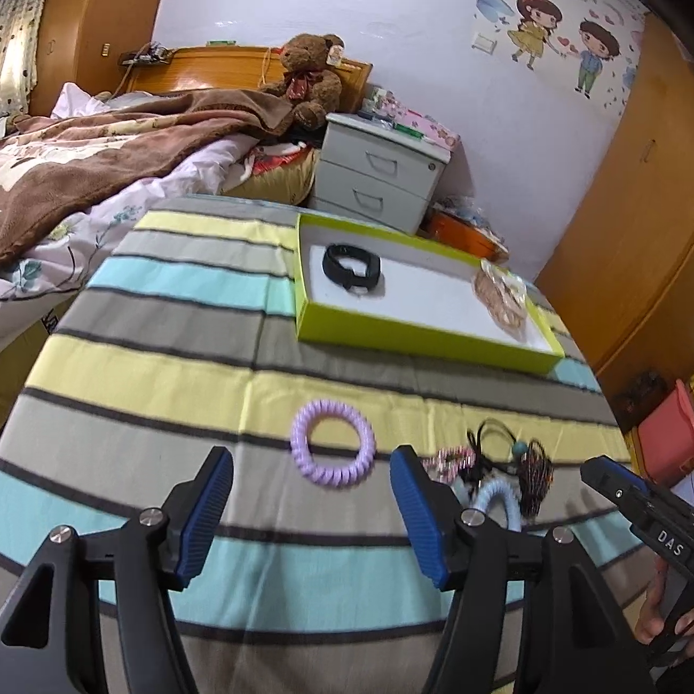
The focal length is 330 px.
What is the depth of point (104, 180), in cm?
44.8
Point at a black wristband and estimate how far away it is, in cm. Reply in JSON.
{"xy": [337, 273], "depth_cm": 27.6}
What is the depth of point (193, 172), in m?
0.528
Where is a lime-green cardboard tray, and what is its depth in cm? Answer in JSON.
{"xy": [319, 321], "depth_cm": 21.7}
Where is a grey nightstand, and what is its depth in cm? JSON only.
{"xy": [375, 174], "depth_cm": 89.3}
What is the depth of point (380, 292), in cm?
29.2
